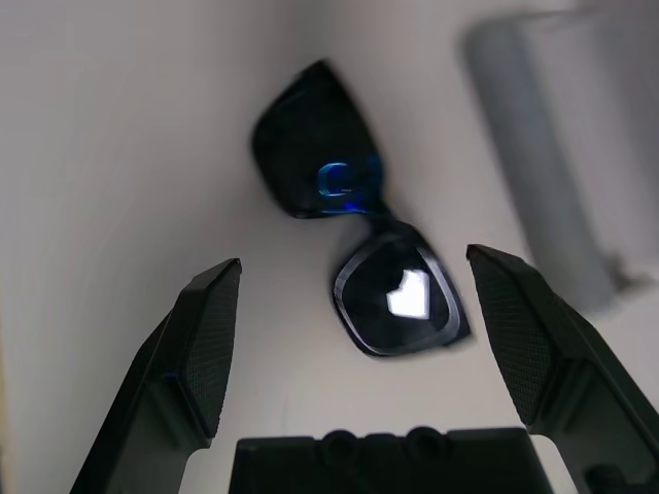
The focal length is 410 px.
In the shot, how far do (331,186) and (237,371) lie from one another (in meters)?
0.095

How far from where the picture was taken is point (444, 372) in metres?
0.210

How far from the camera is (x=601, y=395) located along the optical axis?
0.230ft

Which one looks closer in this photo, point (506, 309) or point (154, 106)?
point (506, 309)

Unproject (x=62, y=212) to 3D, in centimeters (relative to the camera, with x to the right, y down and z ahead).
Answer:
(-11.3, -1.5, 17.3)

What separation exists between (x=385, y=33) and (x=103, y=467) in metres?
0.223

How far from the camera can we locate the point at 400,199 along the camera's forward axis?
21.0 cm

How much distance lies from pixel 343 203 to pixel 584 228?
0.124 meters

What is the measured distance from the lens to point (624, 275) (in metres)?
0.239

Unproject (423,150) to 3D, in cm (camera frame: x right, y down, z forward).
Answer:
(5.3, -5.1, 21.5)

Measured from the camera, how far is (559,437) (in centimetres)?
8.2

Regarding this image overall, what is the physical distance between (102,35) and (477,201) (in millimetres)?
202

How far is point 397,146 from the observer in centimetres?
21.2

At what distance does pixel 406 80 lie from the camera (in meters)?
0.216

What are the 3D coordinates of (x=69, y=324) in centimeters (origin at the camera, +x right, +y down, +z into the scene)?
(-10.9, 3.3, 17.1)

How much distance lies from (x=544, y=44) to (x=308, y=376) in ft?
0.756

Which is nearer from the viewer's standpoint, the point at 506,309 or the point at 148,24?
the point at 506,309

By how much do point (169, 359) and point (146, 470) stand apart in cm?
2.0

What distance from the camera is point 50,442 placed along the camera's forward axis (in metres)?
0.166

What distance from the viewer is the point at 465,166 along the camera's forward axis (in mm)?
221
